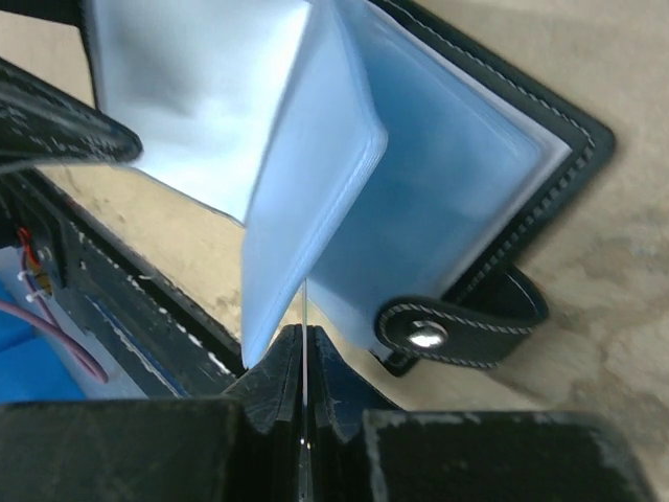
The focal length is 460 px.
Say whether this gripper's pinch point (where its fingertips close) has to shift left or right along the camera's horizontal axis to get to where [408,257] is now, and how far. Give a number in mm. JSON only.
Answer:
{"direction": "right", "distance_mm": 32}

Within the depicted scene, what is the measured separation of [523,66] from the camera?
106 mm

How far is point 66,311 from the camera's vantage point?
0.430 meters

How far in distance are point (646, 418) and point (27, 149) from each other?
18.3 cm

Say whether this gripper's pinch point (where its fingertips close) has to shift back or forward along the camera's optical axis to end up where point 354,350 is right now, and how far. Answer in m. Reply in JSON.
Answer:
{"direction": "forward", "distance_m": 0.033}

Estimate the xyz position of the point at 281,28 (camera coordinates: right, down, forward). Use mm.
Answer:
(-16, -64, 131)

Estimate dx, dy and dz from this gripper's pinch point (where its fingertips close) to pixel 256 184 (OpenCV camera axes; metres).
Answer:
(-0.019, -0.053, 0.019)

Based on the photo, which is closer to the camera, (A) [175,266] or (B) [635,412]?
(B) [635,412]

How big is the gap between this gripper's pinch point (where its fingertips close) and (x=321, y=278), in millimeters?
26

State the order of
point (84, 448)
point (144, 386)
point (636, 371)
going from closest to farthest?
point (84, 448) → point (636, 371) → point (144, 386)

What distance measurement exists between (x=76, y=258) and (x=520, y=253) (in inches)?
13.79

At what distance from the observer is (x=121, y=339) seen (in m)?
0.344

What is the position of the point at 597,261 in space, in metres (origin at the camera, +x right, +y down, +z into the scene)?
(0.063, 0.003, 0.111)

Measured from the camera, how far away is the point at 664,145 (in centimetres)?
9.5

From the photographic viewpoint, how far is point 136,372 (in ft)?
1.142

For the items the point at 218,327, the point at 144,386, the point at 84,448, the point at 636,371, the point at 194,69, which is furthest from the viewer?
the point at 144,386

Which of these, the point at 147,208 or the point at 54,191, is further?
the point at 54,191

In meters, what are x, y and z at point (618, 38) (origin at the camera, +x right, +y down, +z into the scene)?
(0.057, -0.043, 0.094)

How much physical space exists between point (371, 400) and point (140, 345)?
0.296m

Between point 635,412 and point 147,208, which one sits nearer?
point 635,412

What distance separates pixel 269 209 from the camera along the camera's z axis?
0.148 m

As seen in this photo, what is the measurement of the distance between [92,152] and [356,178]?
3.29 inches

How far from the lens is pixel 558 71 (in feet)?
0.336

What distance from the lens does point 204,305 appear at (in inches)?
9.93

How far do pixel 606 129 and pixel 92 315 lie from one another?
1.291 feet

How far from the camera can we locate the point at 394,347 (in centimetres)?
11.8
